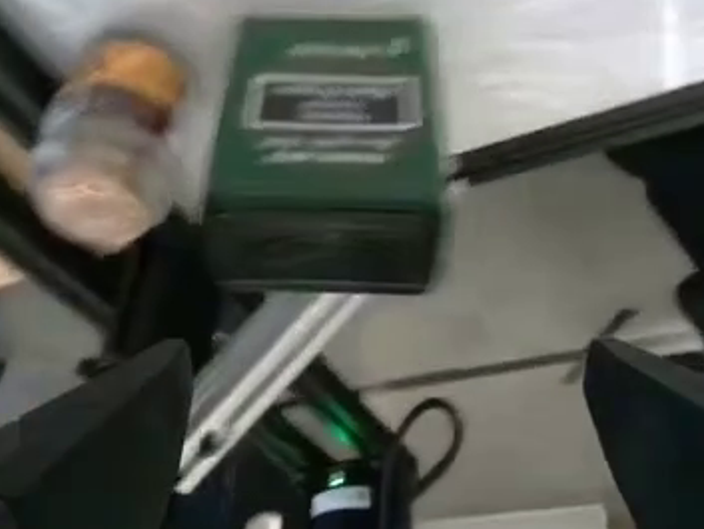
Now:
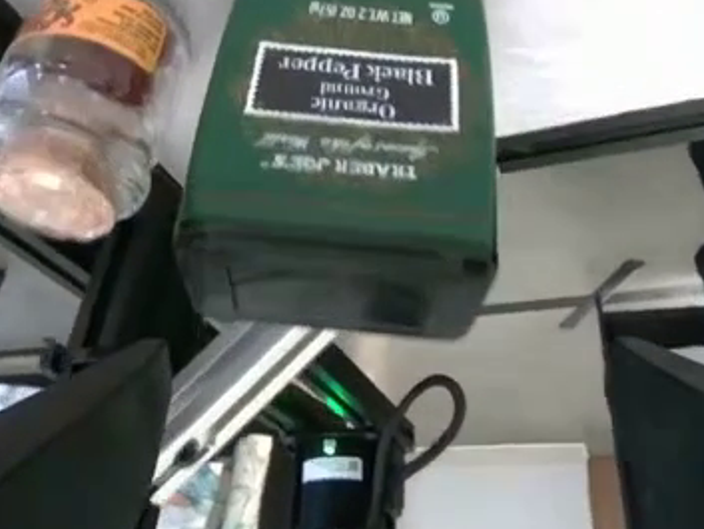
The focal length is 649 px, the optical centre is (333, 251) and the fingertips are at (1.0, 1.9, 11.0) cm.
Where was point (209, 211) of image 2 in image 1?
[226, 192]
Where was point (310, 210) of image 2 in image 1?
[302, 187]
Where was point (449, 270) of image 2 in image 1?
[413, 222]
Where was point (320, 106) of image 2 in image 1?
[306, 117]
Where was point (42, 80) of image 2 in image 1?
[85, 116]
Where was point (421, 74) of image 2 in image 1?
[385, 90]
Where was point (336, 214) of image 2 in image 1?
[322, 189]
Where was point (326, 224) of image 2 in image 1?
[315, 196]
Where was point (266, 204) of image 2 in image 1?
[269, 185]
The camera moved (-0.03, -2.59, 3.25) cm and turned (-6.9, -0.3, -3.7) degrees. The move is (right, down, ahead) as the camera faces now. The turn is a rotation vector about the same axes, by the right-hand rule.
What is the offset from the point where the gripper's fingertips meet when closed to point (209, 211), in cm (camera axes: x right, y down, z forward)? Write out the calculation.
Same point in image 1: (226, 192)
Lens distortion: small
With the camera's turn undone = (226, 192) rotated by (6.9, 0.3, 3.7) degrees = (234, 105)
Disparity in y = 105 − 211 = -106 px
Pixels from centre = 105 − 251 = -146 px
Depth = (focal length × move down − pixels from centre × move ahead) ÷ disparity = (649 × (-2.59) − (-146) × 3.25) ÷ (-106) = (-1680.91 − (-474.5)) ÷ (-106) = -1206.41 ÷ (-106) = 11.4 cm
Right of the camera = (x − centre x) × depth ÷ focal length = (209 − 333) × 11.4 ÷ 649 = -2.2 cm
Down from the camera = (y − centre y) × depth ÷ focal length = (211 − 251) × 11.4 ÷ 649 = -0.7 cm
Offset = (right, down, depth) − fingertips = (-2.2, -0.7, 11.4) − (1.0, 1.9, 11.0) = (-3.2, -2.6, 0.4) cm
If I closed now, would that point be between the fingertips? no
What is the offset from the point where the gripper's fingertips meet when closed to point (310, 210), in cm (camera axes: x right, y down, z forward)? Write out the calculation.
Same point in image 1: (302, 187)
Lens distortion: small
With the camera's turn undone = (302, 187) rotated by (6.9, 0.3, 3.7) degrees = (312, 105)
Disparity in y = 105 − 210 = -105 px
Pixels from centre = 105 − 251 = -146 px
Depth = (focal length × move down − pixels from centre × move ahead) ÷ disparity = (649 × (-2.59) − (-146) × 3.25) ÷ (-105) = (-1680.91 − (-474.5)) ÷ (-105) = -1206.41 ÷ (-105) = 11.5 cm
Right of the camera = (x − centre x) × depth ÷ focal length = (310 − 333) × 11.5 ÷ 649 = -0.4 cm
Down from the camera = (y − centre y) × depth ÷ focal length = (210 − 251) × 11.5 ÷ 649 = -0.7 cm
Offset = (right, down, depth) − fingertips = (-0.4, -0.7, 11.5) − (1.0, 1.9, 11.0) = (-1.4, -2.6, 0.5) cm
If I closed now, would that point be between the fingertips? no
